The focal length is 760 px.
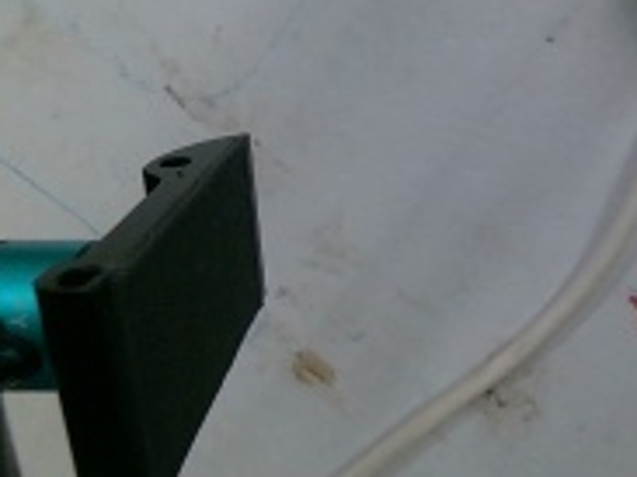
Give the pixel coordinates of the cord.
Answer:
(590, 280)

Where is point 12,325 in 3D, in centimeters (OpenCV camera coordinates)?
(-3.1, 0.9, 8.7)

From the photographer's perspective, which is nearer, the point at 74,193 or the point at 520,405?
the point at 520,405

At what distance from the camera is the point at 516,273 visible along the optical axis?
0.245m

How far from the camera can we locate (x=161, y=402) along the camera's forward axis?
85 mm

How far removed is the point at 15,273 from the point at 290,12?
186 millimetres

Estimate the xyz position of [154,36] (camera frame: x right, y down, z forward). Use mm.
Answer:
(-55, -70, 271)

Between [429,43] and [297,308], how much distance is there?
101mm

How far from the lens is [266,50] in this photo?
10.25 inches

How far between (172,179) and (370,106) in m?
0.160

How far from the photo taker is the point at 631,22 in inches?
8.80

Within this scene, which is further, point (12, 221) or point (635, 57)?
point (12, 221)

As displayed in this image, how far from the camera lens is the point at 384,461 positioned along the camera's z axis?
265mm

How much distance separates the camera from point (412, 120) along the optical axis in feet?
0.816

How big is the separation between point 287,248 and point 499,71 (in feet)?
0.308

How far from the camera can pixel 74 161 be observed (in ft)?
0.938

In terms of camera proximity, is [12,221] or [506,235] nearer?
[506,235]

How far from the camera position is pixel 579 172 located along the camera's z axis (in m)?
0.235
